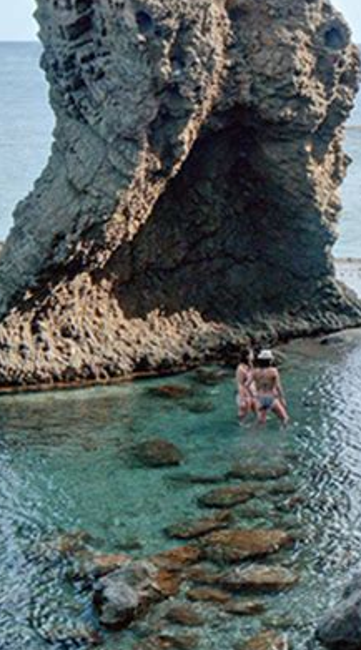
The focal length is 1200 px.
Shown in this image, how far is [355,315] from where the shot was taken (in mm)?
31805

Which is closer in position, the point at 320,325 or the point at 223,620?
the point at 223,620

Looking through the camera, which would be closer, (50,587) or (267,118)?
(50,587)

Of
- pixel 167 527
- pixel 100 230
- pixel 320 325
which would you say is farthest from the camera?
pixel 320 325

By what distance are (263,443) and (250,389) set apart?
1.69m

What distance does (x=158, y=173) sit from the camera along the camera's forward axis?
1018 inches

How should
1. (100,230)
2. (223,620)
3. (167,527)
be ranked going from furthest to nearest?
(100,230)
(167,527)
(223,620)

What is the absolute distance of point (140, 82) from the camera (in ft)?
79.3

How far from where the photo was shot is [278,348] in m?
29.6

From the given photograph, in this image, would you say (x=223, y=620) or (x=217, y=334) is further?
(x=217, y=334)

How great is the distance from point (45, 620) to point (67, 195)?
11896 mm

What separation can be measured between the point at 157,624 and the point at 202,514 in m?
3.80

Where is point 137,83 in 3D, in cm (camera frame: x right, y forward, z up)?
(-88, 2423, 490)

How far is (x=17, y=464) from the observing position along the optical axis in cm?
2181

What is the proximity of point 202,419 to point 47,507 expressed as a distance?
5.22m

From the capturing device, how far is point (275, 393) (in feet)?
79.0

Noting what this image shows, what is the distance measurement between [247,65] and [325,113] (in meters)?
2.54

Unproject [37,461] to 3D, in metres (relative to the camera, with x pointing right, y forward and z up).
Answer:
(-2.61, 22.01, -2.48)

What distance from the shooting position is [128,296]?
28.2 metres

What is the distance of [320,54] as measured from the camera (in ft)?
92.1

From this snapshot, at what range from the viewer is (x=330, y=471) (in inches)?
846

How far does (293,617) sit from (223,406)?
9.43 m

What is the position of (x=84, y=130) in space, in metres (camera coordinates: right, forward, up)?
(-2.11, 26.17, 4.27)
